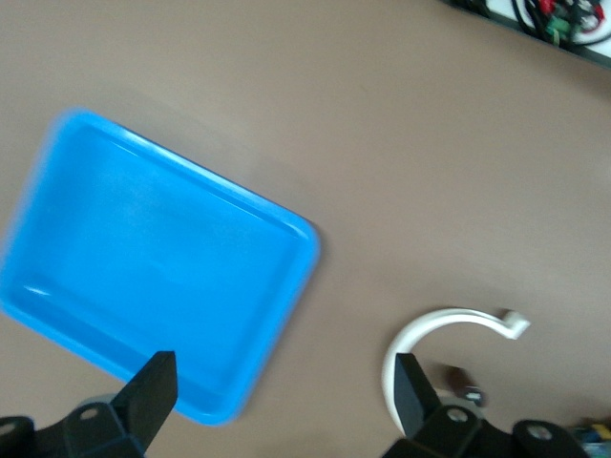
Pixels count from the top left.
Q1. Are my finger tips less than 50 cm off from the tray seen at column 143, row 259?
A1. yes

